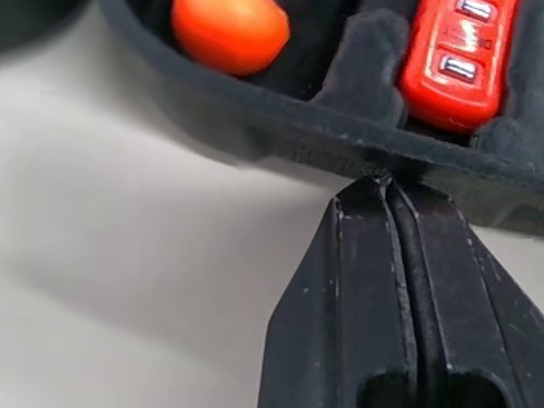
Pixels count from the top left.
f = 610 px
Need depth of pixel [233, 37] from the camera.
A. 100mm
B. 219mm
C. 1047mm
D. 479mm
A. 100mm
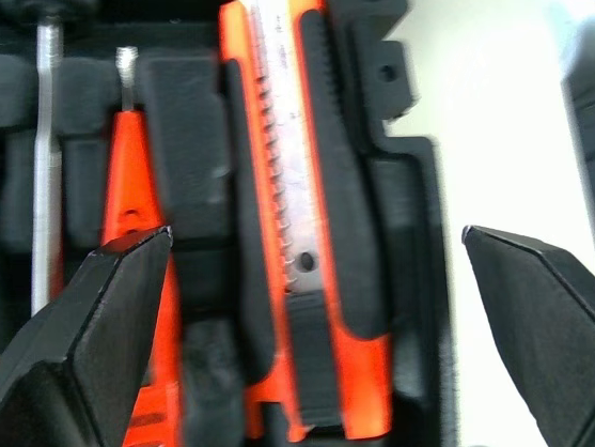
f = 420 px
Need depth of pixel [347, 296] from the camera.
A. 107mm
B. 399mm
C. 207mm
A. 107mm
